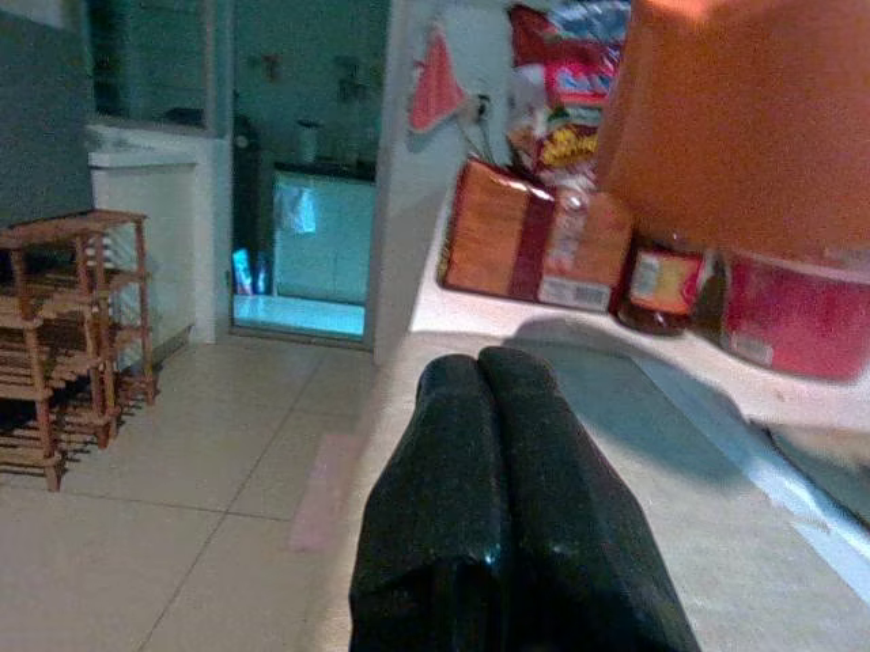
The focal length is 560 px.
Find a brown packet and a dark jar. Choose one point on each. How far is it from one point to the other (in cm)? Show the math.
Brown packet: pixel (524, 246), depth ≈ 51.2 cm
Dark jar: pixel (659, 285), depth ≈ 46.8 cm
Offset across the image ≈ 11.6 cm
Depth offset = 51.2 - 46.8 = 4.4 cm
Distance = sqrt(offset across the image^2 + depth offset^2) = sqrt(11.6^2 + 4.4^2) = 12.4 cm
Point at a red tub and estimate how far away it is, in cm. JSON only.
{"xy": [802, 313], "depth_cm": 40.9}
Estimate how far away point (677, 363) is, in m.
0.42
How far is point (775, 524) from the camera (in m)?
0.23
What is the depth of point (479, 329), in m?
0.43
